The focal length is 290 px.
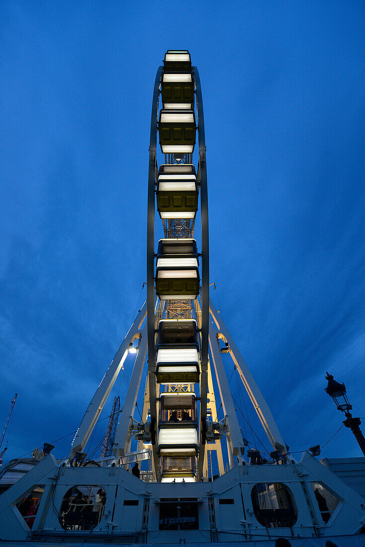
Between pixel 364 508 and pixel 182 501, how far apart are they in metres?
7.50

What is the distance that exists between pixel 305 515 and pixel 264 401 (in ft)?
23.7

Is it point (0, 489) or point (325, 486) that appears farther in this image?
point (0, 489)

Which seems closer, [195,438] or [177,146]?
[195,438]

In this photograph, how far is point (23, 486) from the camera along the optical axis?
12539 millimetres

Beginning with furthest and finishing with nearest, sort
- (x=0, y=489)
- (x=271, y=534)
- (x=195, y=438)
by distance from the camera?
(x=0, y=489), (x=195, y=438), (x=271, y=534)

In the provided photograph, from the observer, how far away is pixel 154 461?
59.0 ft

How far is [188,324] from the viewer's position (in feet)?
56.8

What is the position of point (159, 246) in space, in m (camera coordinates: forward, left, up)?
(17.02, 1.34, 1.55)

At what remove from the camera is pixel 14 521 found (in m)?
11.7

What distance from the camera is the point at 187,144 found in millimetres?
18219

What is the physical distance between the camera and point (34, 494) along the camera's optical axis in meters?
26.7

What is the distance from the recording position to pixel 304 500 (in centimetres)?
1238

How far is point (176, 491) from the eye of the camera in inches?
492

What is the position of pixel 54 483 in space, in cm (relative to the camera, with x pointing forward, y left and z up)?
(1266, 553, -908)

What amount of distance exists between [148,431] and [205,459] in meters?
11.7

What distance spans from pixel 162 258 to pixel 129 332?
8655 millimetres

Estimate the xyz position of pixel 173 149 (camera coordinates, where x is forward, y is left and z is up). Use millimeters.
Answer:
(18625, 553, 7887)

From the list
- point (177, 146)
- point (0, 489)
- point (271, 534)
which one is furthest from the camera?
point (0, 489)

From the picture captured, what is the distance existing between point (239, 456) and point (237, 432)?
2142 millimetres

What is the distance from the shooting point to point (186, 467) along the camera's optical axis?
22.4m

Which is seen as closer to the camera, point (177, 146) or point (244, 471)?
point (244, 471)

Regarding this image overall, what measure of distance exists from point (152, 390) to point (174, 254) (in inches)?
287
